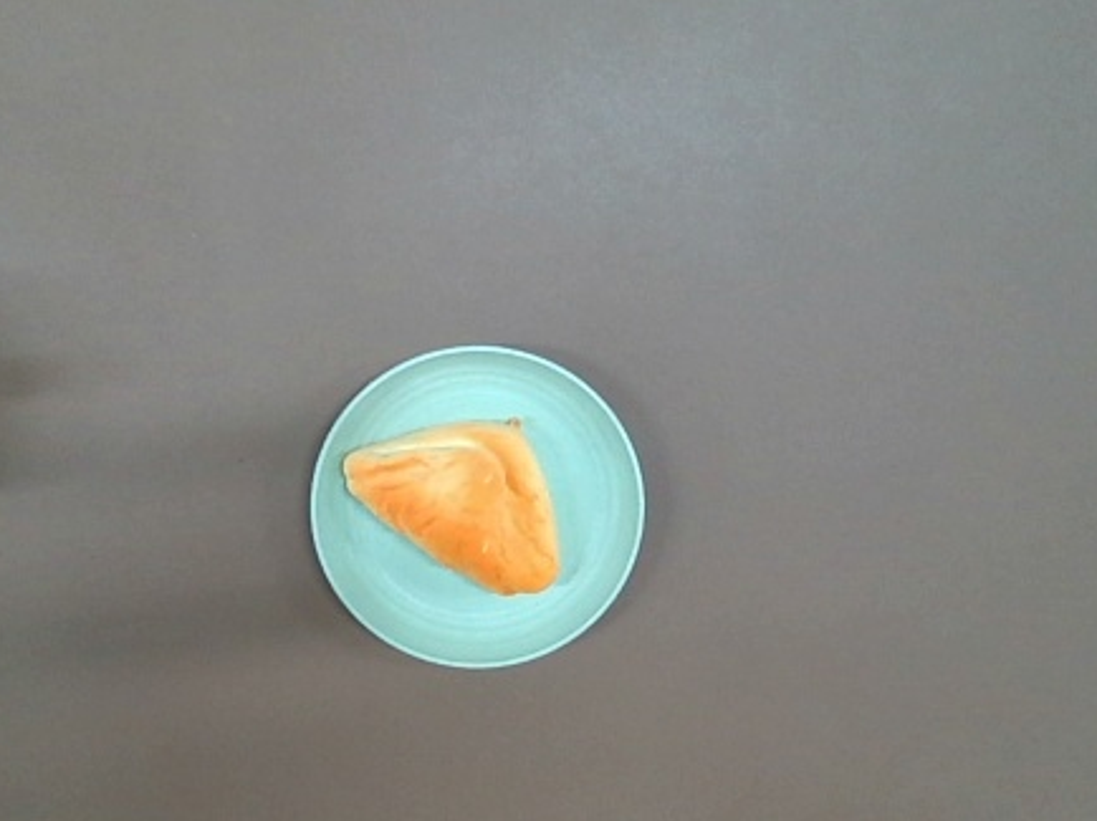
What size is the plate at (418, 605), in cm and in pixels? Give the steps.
Actual size ≈ 20.0 cm
Edges: (312, 507), (643, 507)
Size in pixels = 643 − 312 = 331 px
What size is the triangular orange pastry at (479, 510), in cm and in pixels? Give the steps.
Actual size ≈ 9.4 cm
Edges: (394, 528), (550, 496)
Size in pixels = √((550 − 394)² + (528 − 496)²) = 159 px
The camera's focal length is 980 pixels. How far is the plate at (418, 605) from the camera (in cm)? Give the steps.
Depth = focal length × actual size ÷ size in pixels = 980 × 20.0 ÷ 331 = 59.2 cm
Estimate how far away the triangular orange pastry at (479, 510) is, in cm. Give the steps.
Depth = focal length × actual size ÷ size in pixels = 980 × 9.4 ÷ 159 = 57.9 cm
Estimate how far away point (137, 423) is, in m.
0.594
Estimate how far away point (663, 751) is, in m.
0.645
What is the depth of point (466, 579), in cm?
60.6
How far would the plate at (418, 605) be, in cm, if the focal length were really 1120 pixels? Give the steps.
Depth = focal length × actual size ÷ size in pixels = 1120 × 20.0 ÷ 331 = 67.7 cm
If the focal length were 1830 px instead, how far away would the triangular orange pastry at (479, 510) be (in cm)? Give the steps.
Depth = focal length × actual size ÷ size in pixels = 1830 × 9.4 ÷ 159 = 108.2 cm
